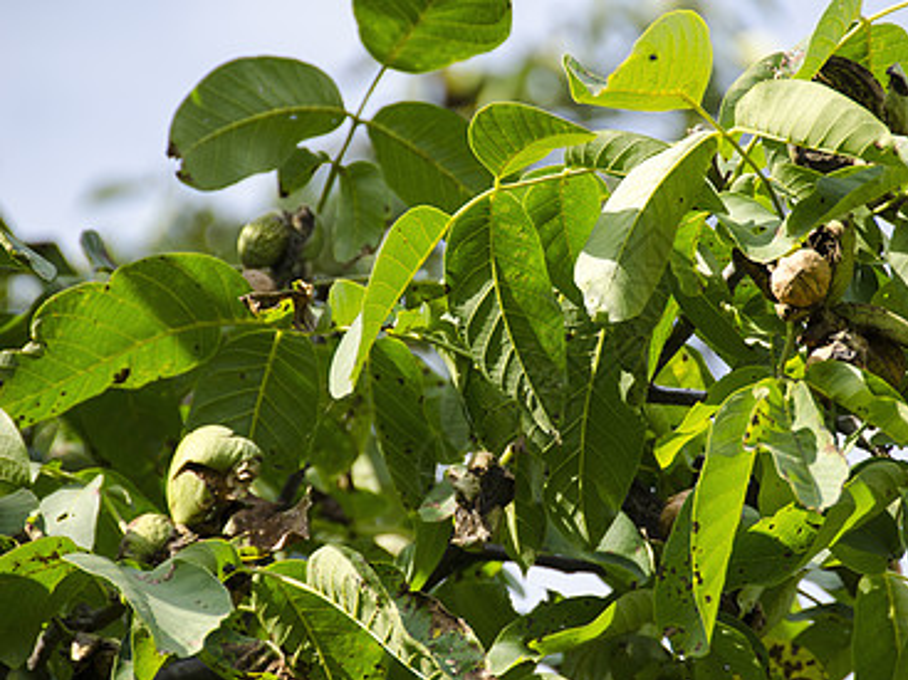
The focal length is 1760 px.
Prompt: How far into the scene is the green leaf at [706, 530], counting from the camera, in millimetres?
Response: It's roughly 715mm from the lens.

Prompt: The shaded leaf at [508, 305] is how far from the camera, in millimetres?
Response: The camera is 777mm from the shaded leaf at [508, 305].

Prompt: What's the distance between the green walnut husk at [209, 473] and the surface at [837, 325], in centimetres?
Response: Just about 32.6cm.

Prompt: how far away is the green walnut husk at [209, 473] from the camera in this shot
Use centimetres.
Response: Somewhere near 88.0cm.

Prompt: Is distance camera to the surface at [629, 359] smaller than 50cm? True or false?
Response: false

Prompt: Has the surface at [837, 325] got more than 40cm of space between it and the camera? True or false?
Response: true

